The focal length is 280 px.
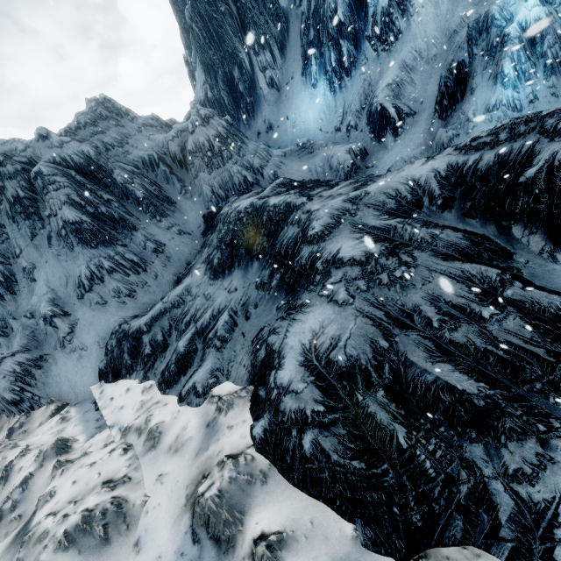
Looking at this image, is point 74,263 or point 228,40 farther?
point 228,40

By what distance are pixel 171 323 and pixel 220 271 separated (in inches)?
108

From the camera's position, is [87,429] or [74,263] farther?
[74,263]

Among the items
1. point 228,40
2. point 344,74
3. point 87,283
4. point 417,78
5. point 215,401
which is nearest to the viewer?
point 215,401

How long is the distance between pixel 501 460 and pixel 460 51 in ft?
49.9

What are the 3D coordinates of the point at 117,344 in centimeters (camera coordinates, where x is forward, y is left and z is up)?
(1141, 665, -259)

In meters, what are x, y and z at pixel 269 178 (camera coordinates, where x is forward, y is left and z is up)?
(16.88, 0.66, 6.14)

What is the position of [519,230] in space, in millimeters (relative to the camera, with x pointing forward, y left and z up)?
(5398, -4597, 970)

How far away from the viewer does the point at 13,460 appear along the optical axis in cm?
843

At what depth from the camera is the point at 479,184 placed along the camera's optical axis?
6.19 metres

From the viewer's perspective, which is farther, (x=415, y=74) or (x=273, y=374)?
(x=415, y=74)

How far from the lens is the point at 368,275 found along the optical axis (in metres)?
5.79

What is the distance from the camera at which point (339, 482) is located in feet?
13.7

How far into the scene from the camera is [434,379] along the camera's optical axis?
4203 millimetres

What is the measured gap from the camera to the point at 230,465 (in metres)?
5.00

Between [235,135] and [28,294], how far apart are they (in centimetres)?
1447

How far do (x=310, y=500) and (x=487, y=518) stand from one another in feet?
7.66

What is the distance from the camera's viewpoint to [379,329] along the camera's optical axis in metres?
5.01

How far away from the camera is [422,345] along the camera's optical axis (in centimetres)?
462

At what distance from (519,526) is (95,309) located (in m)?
15.4

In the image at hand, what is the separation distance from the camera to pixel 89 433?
30.1 feet

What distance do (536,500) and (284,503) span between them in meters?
3.29

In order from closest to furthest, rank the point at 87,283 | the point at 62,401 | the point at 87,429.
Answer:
the point at 87,429 < the point at 62,401 < the point at 87,283
